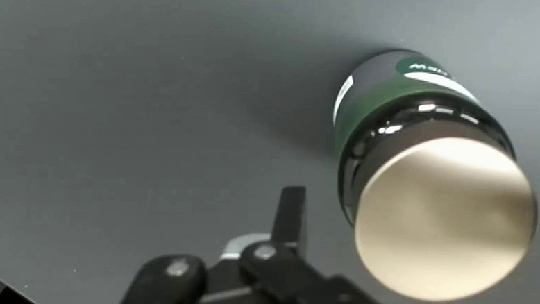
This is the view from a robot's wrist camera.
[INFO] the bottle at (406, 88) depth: 17.8 centimeters.
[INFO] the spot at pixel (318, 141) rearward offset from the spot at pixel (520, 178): 12.9 centimeters.
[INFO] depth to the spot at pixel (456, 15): 23.4 centimeters.
